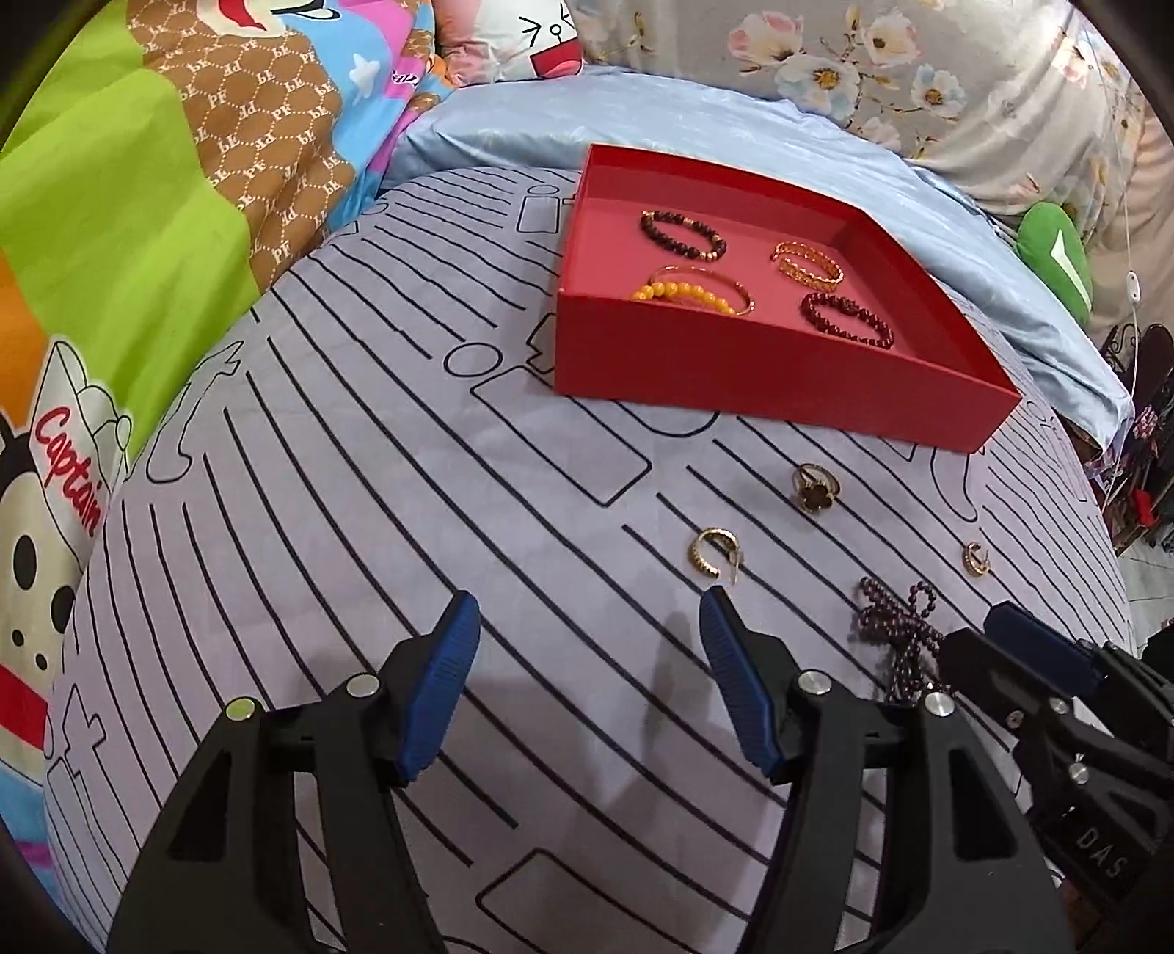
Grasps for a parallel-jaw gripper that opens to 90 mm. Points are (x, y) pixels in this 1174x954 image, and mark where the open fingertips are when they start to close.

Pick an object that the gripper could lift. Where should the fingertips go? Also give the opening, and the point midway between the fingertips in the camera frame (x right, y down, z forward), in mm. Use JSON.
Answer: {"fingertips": [[760, 481], [858, 511]], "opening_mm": 46, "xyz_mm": [89, 8, 162]}

